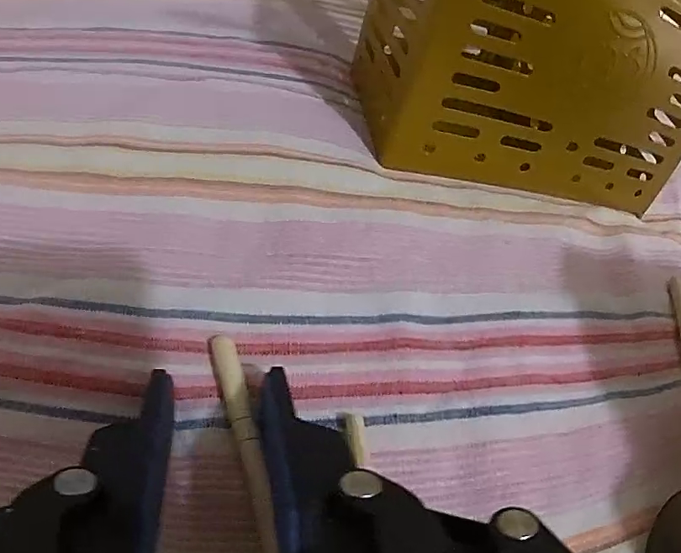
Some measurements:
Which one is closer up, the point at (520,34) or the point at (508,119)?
That would be the point at (520,34).
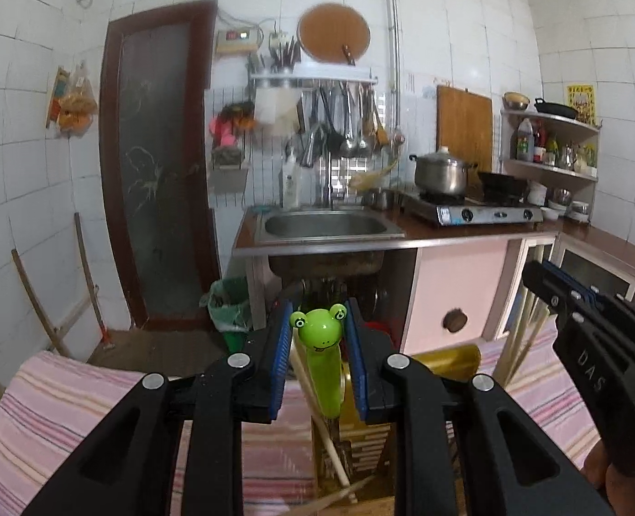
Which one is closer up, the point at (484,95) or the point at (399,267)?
That would be the point at (399,267).
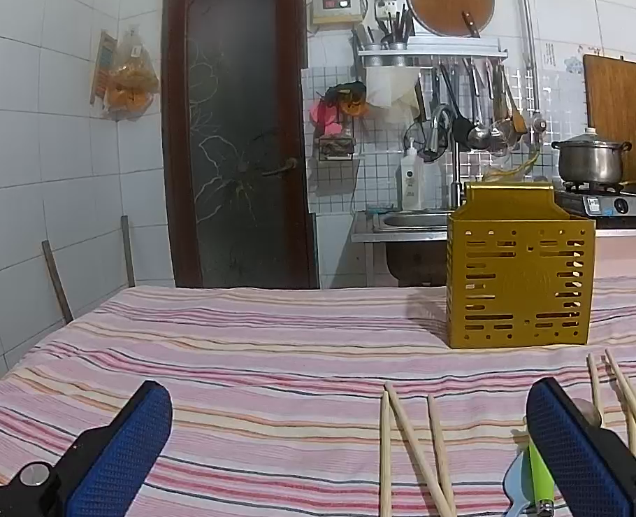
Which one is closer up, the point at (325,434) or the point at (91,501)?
That would be the point at (91,501).
